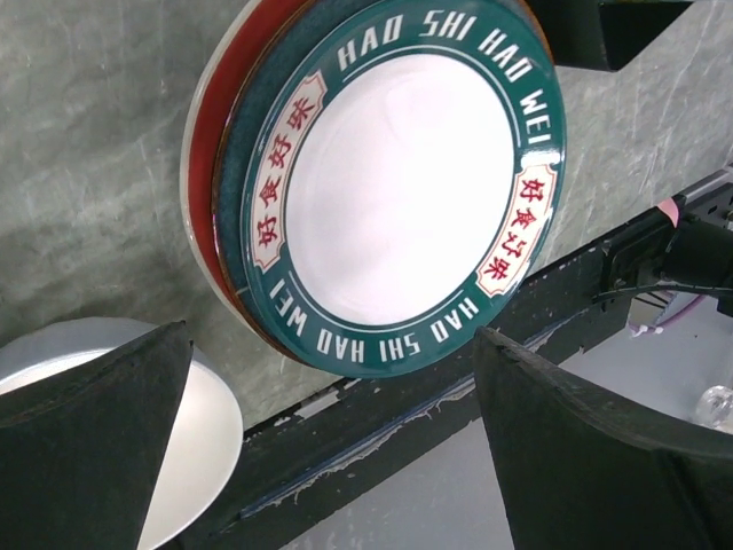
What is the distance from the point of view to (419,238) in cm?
28.6

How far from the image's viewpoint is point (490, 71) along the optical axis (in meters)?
0.257

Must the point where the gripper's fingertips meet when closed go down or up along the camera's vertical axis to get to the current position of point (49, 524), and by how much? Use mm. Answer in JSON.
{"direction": "down", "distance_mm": 23}

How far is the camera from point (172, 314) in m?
0.253

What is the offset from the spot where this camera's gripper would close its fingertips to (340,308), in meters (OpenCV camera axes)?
(-0.003, 0.000, 0.121)

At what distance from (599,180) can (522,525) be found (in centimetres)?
35.9

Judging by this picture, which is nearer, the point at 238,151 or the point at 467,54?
the point at 238,151

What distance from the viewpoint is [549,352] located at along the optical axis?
461mm

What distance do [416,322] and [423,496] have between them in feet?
0.755

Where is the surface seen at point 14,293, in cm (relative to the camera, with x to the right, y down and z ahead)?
(-15.4, 0.8, 20.9)

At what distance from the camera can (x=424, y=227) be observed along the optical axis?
285 millimetres

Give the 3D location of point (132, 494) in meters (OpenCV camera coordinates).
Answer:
(-0.053, 0.049, 0.109)

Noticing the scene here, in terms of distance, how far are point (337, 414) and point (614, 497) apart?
292 mm

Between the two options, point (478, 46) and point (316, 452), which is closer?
point (478, 46)

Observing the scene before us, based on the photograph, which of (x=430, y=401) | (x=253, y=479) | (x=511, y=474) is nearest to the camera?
(x=511, y=474)

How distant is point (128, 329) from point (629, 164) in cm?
40.0

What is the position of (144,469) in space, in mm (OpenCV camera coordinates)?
(-53, 46, 115)

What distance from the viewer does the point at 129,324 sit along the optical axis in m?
0.200

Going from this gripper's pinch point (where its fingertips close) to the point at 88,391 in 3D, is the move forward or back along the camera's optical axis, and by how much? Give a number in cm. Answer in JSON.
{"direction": "back", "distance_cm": 5.8}

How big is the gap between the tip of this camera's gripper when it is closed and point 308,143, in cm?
10.6

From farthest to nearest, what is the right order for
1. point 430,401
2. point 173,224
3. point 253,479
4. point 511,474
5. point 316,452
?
point 430,401 > point 316,452 > point 253,479 > point 173,224 > point 511,474

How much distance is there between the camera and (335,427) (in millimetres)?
354

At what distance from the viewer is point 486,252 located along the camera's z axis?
31.4cm

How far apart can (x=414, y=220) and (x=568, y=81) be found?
0.160 metres

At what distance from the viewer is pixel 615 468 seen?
7.0 centimetres

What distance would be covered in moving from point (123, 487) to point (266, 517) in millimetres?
274

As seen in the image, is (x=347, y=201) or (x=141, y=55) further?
(x=347, y=201)
